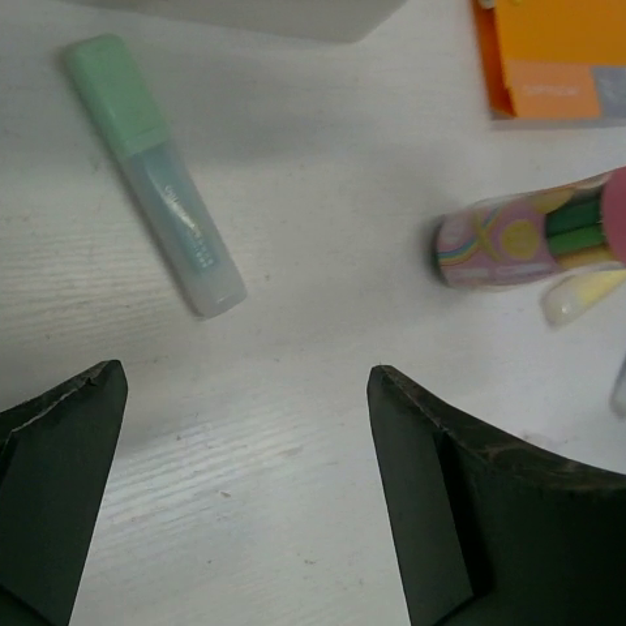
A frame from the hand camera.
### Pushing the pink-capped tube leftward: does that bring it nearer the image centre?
yes

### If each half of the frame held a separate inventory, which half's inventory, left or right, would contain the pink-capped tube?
right

